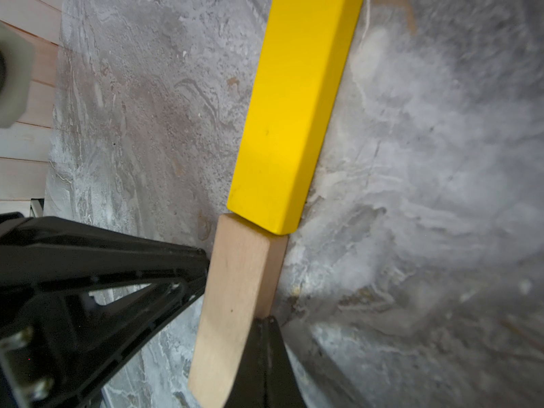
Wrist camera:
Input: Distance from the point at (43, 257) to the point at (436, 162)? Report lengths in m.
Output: 0.13
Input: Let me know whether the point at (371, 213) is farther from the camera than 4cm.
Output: yes
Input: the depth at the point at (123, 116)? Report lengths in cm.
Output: 19
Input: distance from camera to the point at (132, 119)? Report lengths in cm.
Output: 18
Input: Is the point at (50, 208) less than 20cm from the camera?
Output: no
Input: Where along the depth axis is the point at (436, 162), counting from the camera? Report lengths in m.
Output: 0.07
